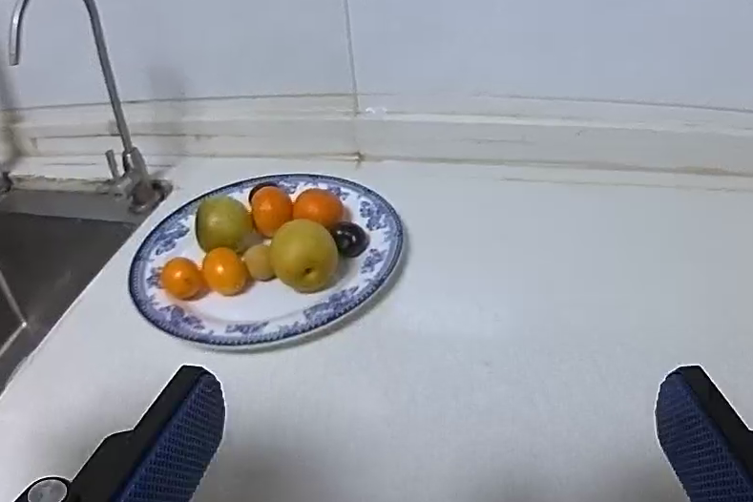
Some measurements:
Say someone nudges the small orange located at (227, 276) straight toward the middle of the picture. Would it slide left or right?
right
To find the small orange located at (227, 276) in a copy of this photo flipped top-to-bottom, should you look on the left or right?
left
